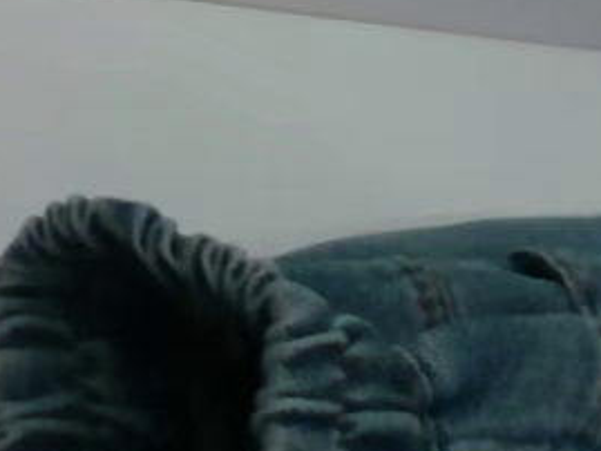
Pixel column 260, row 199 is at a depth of 0.354 meters.
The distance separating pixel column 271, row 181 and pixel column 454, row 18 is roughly 0.112 meters.
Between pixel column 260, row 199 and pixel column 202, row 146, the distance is 0.021 meters.
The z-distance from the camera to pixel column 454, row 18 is 0.440 meters.
